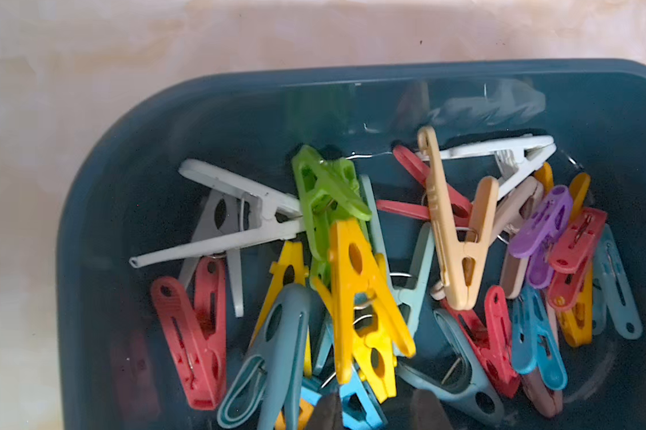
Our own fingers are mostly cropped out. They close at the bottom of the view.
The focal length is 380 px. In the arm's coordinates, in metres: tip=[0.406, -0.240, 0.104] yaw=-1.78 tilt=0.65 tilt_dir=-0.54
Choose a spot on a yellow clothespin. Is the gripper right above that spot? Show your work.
Yellow clothespin: pixel (359, 300)
Where the gripper would land: (333, 361)
Offset right in the picture ≈ 0.012 m
Offset up in the picture ≈ 0.022 m
Picture right, in the arm's axes = (cos(yaw), sin(yaw)) = (cos(-1.78), sin(-1.78)) = (-0.208, -0.978)
Picture up, in the arm's axes = (-sin(yaw), cos(yaw)) = (0.978, -0.208)
Move = offset right × picture right + offset up × picture up = 0.012 × (-0.208, -0.978) + 0.022 × (0.978, -0.208) = (0.019, -0.016) m
New position = tip + move = (0.406, -0.240) + (0.019, -0.016) = (0.425, -0.256) m
Length of the move = √(0.019² + (-0.016)²) = 0.025 m
Lined up (within 0.02 m)? 0.025 ≥ 0.02, so no
